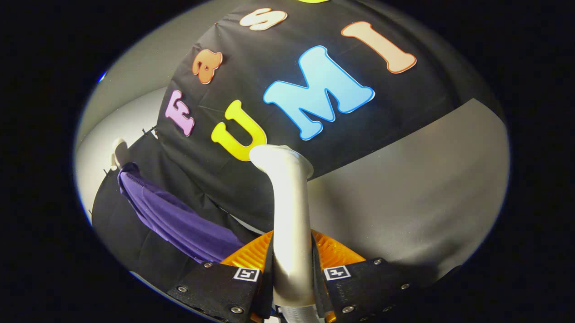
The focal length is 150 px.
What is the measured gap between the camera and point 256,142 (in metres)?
0.71

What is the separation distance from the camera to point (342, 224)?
18.1 cm

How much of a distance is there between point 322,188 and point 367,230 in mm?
130

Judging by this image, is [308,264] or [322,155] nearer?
[308,264]

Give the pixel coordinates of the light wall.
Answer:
(131, 80)

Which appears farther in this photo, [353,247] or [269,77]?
[269,77]

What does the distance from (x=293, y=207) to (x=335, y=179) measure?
0.539 feet

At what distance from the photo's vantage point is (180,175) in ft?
3.15

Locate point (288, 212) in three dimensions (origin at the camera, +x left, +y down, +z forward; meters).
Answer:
(-0.001, 0.048, 0.117)

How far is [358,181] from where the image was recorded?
21.5 centimetres

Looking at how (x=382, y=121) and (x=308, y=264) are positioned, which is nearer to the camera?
(x=308, y=264)

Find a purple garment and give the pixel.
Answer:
[177, 221]

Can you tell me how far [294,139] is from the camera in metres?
0.62

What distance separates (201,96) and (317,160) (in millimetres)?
748

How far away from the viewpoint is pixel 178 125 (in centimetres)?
82.2

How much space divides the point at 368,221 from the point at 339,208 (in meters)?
0.06

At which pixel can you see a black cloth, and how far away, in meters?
(250,179), 0.864 meters

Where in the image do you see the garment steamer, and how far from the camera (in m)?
[289,216], 0.114 m

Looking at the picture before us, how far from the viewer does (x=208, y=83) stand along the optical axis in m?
0.61

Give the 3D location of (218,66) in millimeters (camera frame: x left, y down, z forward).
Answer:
(341, -542, 530)

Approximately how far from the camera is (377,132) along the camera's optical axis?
17.91 inches
